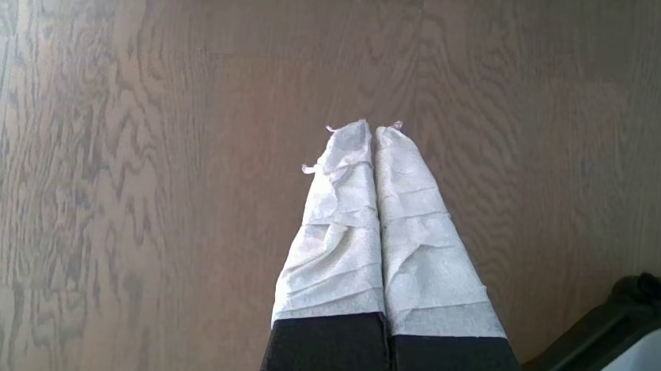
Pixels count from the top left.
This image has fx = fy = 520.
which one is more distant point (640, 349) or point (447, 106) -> Point (447, 106) is further.
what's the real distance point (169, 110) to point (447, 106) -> About 13.5 in.
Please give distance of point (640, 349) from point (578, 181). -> Approximately 11.3 in.
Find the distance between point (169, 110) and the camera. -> That's 24.8 in.
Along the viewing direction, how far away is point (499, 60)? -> Roughly 24.6 in.
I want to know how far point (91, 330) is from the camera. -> Somewhere near 24.7 in.
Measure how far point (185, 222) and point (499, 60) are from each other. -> Somewhere around 17.0 in.
